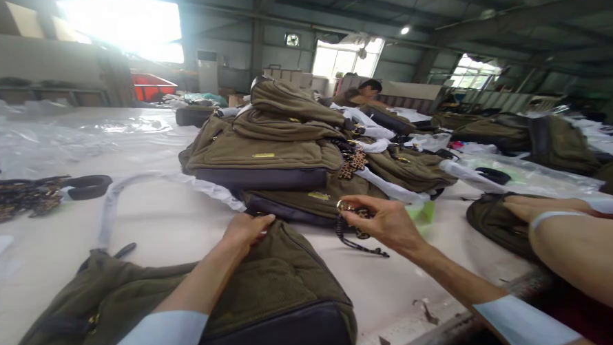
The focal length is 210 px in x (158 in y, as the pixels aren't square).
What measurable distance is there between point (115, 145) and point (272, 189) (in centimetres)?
68.3

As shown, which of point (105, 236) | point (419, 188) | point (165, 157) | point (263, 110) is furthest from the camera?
point (165, 157)

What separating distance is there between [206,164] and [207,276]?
0.27 meters

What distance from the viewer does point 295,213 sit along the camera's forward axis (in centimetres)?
42.6

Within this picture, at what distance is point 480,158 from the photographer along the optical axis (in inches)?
39.04

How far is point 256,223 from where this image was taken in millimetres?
337

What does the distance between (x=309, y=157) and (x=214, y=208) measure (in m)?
0.26

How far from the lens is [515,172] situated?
3.138ft

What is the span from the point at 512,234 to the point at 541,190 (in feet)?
1.46

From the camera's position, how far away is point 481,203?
0.57 metres

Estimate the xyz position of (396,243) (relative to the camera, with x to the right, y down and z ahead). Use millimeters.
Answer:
(116, 122, 313)

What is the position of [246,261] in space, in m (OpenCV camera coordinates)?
(-0.090, 0.173, 0.324)

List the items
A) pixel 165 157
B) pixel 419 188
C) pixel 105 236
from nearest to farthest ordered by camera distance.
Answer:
pixel 105 236, pixel 419 188, pixel 165 157

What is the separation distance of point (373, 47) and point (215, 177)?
9.72 meters

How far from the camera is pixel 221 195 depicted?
1.277 feet

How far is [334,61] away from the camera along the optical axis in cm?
721.6

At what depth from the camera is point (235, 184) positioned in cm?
41.5

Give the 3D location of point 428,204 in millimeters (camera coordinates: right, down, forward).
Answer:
(280, 97, 554)

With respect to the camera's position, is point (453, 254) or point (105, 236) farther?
point (453, 254)

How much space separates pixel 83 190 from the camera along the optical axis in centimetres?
43.3

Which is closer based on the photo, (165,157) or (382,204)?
(382,204)

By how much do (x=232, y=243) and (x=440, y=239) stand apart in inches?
16.72

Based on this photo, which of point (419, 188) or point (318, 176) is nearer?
point (318, 176)
